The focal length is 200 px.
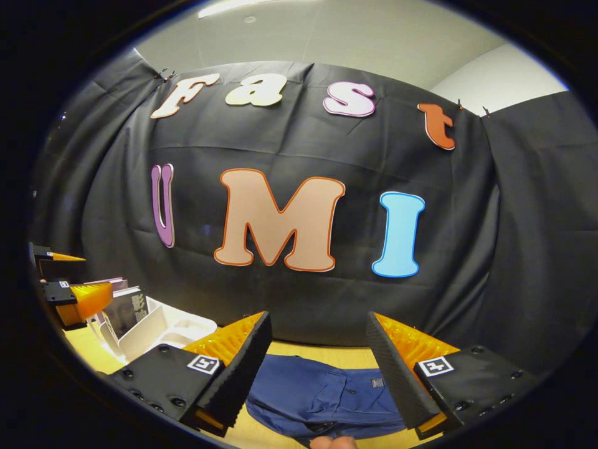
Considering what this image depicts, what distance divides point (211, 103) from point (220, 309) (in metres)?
0.861

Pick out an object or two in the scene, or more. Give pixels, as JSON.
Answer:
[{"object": "blue schoolbag", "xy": [326, 395]}, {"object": "bookshelf", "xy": [157, 324]}]

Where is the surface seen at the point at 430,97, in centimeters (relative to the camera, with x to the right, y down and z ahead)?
(59.0, -70.3, 60.1)

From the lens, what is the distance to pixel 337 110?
1.922ft

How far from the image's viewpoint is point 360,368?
1.395ft

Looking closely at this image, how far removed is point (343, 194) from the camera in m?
0.575

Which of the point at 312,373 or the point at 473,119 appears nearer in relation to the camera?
the point at 312,373

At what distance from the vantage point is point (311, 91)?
582 millimetres

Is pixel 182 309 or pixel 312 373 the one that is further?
pixel 182 309

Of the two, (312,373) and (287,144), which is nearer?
(312,373)

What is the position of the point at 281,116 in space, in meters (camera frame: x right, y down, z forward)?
(-0.071, -0.405, 0.575)

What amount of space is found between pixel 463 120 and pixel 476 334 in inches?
45.72

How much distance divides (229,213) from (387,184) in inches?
19.78

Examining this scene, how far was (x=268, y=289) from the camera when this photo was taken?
58.2 cm

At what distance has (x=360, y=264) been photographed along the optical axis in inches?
22.35

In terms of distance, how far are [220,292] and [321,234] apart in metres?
0.399

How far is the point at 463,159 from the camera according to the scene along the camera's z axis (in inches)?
23.45

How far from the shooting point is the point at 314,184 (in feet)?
1.874
